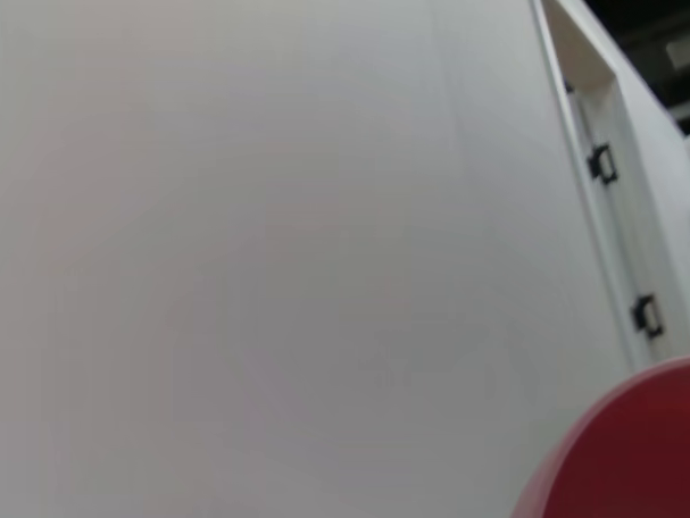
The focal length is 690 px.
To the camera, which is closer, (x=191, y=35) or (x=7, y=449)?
(x=7, y=449)

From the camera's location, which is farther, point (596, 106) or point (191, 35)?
point (596, 106)

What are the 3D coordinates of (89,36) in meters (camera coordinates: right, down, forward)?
(-0.149, -0.129, 0.404)

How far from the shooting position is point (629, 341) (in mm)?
1111

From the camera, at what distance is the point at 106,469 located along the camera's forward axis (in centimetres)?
34.3

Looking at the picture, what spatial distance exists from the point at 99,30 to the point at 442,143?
16.34 inches

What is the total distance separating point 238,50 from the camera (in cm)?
50.5

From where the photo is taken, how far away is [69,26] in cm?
39.6

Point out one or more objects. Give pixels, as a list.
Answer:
- bowl (634, 462)

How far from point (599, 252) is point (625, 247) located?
344mm

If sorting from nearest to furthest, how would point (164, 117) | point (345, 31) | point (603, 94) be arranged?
1. point (164, 117)
2. point (345, 31)
3. point (603, 94)

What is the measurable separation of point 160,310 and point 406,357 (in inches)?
9.51

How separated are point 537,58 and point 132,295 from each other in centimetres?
90.9

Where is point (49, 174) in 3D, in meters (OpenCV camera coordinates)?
(-0.155, -0.044, 0.362)

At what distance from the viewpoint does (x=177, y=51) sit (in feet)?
1.493

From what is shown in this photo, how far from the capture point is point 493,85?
919mm

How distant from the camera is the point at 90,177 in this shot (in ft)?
1.246

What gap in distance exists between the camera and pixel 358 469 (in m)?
0.493
